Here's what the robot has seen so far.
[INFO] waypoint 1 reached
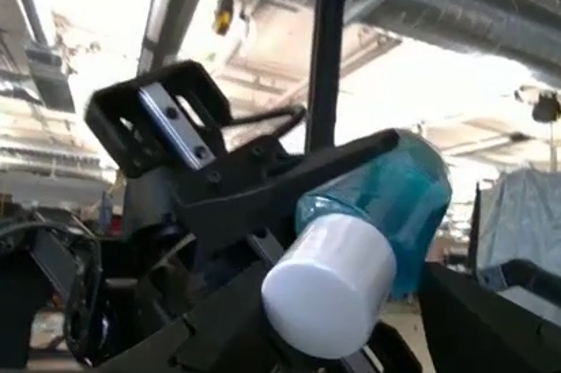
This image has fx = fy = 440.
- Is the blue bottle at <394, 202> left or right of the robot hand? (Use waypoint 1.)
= right
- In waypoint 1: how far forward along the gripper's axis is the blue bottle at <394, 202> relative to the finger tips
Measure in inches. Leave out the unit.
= 0.3
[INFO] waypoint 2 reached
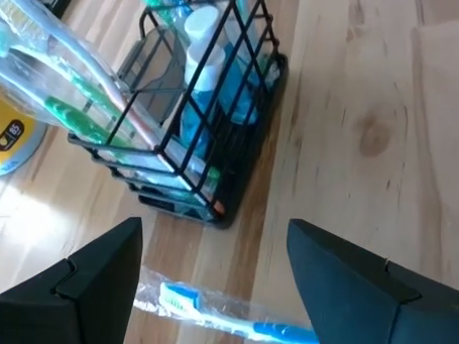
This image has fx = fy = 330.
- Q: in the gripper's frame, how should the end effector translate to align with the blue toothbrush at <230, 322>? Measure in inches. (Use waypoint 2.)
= right by 0.7 and down by 3.6
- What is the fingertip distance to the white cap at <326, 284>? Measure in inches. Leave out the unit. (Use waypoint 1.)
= 1.0
